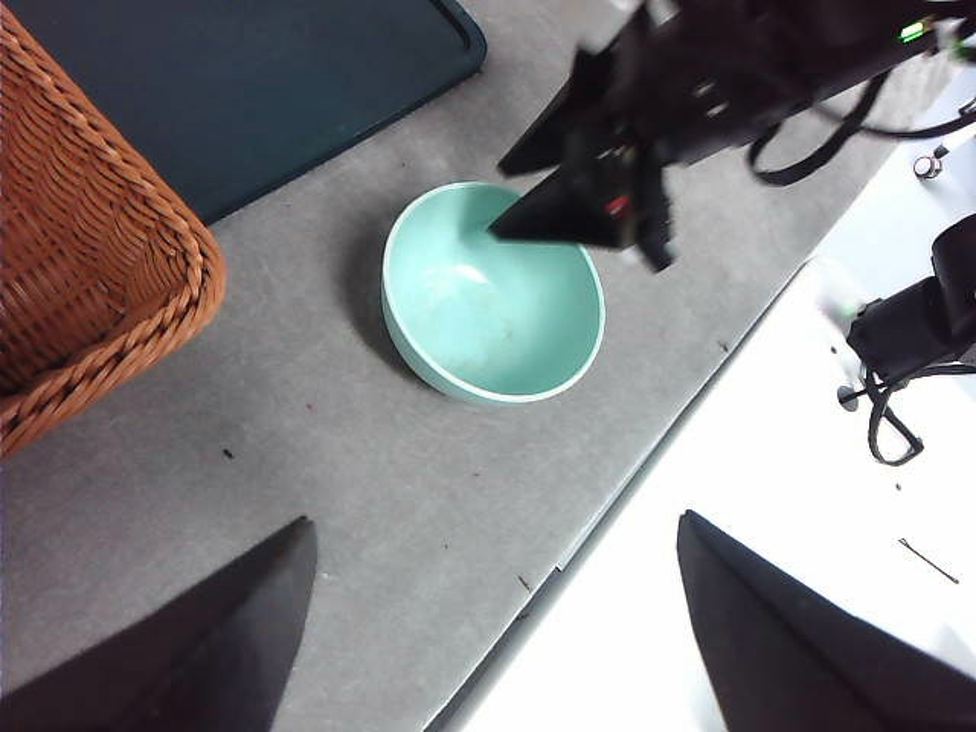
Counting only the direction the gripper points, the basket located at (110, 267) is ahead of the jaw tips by 19.7 centimeters.
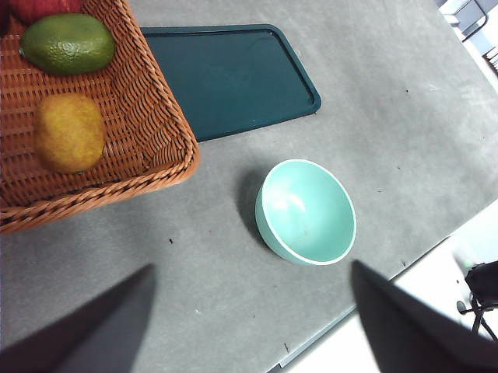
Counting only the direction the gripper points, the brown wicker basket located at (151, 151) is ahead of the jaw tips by 24.5 centimeters.
